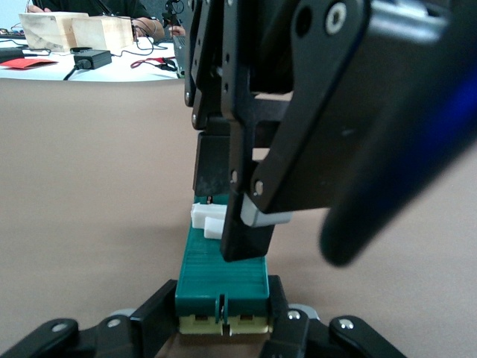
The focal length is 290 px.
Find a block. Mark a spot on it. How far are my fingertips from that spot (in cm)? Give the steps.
Where the fingertips would meet: at (222, 291), depth ≈ 16.4 cm
Block: at (100, 33), depth ≈ 86.9 cm
Forward = object depth − fingertip depth = 86.9 − 16.4 = 70.5 cm
Right of the fingertips ≈ -41.6 cm
Down from the fingertips ≈ -51.4 cm
Straight-line distance = √(forward² + right² + down²) = √(70.5² + (-41.6)² + (-51.4)²) = 96.7 cm
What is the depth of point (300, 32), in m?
0.076
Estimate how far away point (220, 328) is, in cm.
13.2
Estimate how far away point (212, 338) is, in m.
0.137
